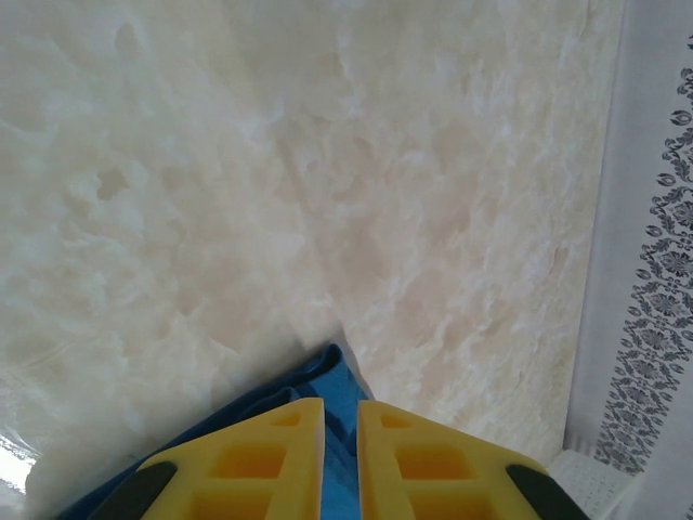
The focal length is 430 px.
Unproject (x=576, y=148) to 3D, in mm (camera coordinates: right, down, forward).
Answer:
(202, -97, 359)

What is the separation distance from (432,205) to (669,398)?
0.473 metres

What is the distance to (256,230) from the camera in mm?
219

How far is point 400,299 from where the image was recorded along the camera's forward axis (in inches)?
12.18

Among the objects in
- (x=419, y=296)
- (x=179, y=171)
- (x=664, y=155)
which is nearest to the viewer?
(x=179, y=171)

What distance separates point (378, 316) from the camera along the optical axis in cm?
30.3

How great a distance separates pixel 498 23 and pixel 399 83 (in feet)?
0.268

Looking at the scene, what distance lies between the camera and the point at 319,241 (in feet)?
0.807

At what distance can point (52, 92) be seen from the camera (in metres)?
0.150

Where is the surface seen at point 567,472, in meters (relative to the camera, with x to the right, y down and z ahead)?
(0.370, 0.339, 0.682)

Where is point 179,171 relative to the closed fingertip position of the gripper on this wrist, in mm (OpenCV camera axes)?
(-71, -75, 92)

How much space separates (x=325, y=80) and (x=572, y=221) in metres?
0.309

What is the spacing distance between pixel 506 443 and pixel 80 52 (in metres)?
0.603

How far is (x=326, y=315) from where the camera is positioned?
273 millimetres

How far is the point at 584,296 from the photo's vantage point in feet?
1.664

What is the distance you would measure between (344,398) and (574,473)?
23.13 inches

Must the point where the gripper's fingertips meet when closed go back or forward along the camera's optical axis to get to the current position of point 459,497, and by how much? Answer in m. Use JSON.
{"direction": "back", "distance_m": 0.034}

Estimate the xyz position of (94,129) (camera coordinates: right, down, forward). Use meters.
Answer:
(-0.094, -0.051, 0.162)

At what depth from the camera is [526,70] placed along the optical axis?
0.934 feet

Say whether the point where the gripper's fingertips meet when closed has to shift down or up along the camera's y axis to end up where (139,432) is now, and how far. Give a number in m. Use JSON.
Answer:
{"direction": "down", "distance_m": 0.058}

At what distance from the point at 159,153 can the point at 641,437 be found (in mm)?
732

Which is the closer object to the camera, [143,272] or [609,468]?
[143,272]

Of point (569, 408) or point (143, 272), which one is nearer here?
point (143, 272)

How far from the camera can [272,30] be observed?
0.184 meters

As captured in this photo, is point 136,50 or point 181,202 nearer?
point 136,50

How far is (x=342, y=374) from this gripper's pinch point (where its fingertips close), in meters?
0.193

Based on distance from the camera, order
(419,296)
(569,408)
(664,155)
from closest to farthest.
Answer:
1. (419,296)
2. (664,155)
3. (569,408)
